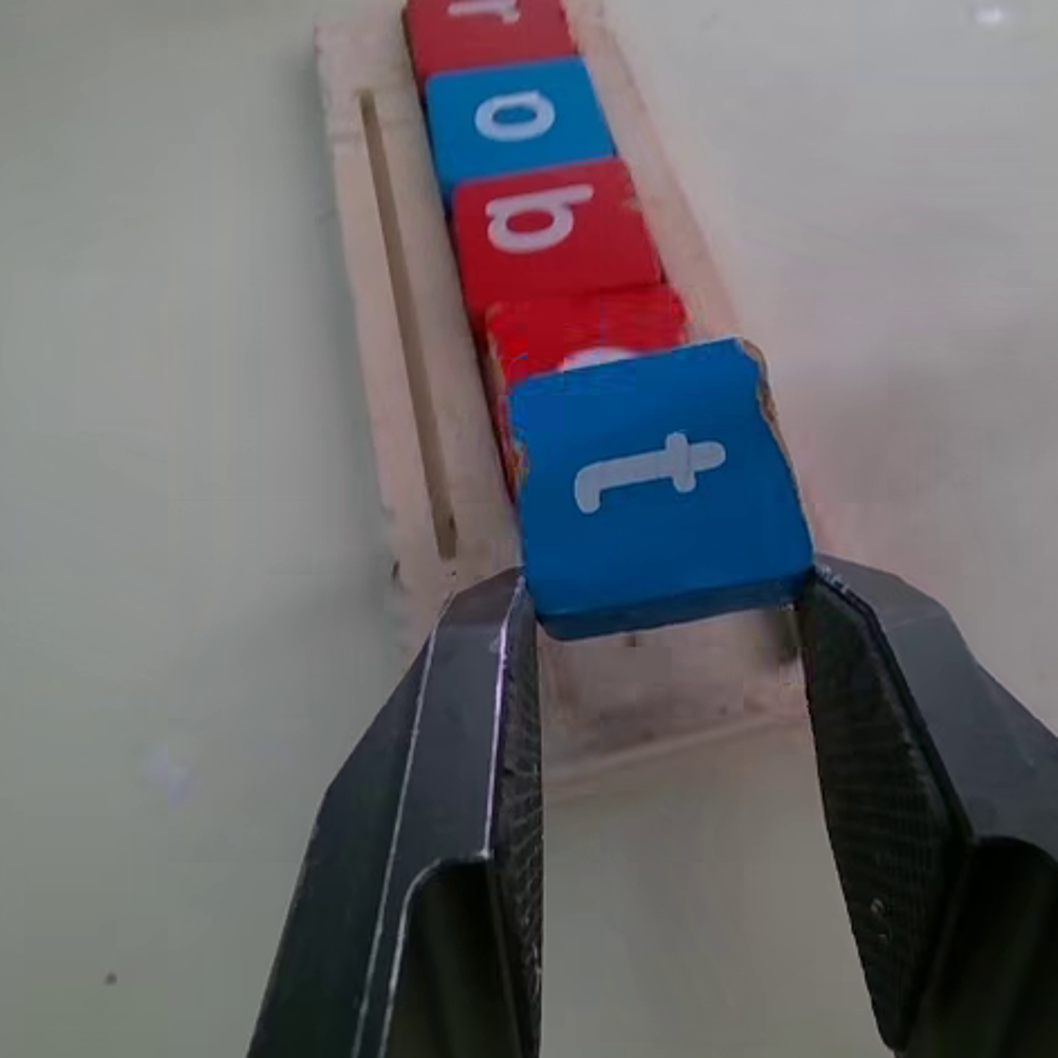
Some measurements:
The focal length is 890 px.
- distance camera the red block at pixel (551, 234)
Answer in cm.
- roughly 14.4 centimeters
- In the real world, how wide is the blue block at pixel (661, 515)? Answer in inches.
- roughly 1.2 inches
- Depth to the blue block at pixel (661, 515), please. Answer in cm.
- roughly 9.6 centimeters
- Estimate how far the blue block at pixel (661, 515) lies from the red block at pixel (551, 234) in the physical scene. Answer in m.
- roughly 0.069 meters
